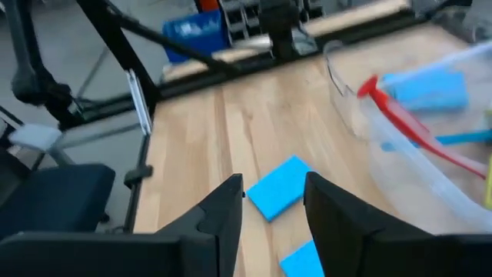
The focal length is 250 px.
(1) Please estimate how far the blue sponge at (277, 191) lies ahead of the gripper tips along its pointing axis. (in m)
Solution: 0.234 m
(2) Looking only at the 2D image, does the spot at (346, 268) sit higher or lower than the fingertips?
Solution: lower
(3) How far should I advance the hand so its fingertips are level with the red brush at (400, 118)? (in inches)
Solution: 6.5 in
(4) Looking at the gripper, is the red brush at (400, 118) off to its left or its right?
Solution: right
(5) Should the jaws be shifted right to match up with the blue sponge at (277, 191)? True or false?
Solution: true
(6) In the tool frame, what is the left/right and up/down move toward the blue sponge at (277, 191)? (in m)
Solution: right by 0.036 m, down by 0.152 m
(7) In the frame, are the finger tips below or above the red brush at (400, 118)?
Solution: below
